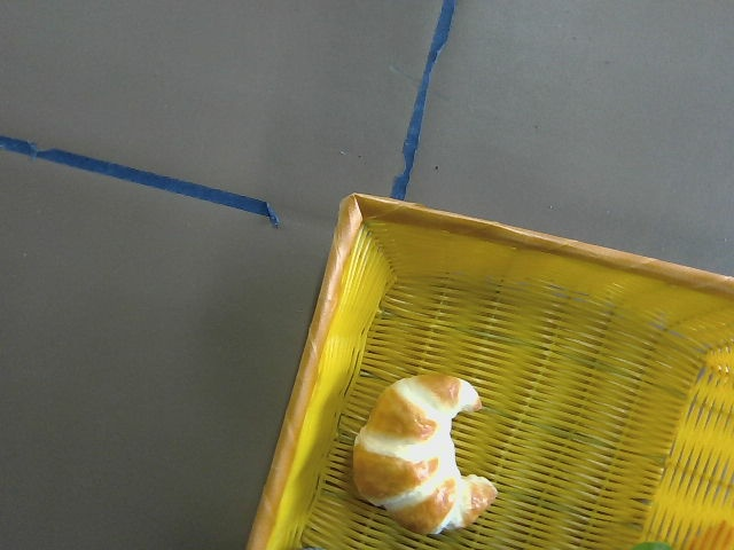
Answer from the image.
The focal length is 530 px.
Question: Which one is more in the foreground, the spot at [457, 471] or the spot at [131, 369]?
Answer: The spot at [457, 471].

Question: Is the camera more than 30 centimetres away from the spot at [201, 486]? (Y/N)
Answer: Y.

Question: Along the viewing direction, how far away is the spot at [610, 245]? Round it. Say it as you would aloud.
Answer: Thirty-six centimetres.

Question: What's the depth of the spot at [236, 476] in this frame? Round it. Say it as you would aloud.
Answer: Thirty-eight centimetres.

Question: What depth would a depth sensor at the camera report for the spot at [195, 258]? Round it. Say it as you would aloud.
Answer: Thirty-eight centimetres.

Question: Looking at this photo, what's the depth of the spot at [142, 73]? Round it. Say it as you would aloud.
Answer: Thirty-nine centimetres.

Question: How far from the spot at [142, 73] is the spot at [131, 369]? Round it. Say it as you would aloud.
Answer: Twenty-two centimetres.

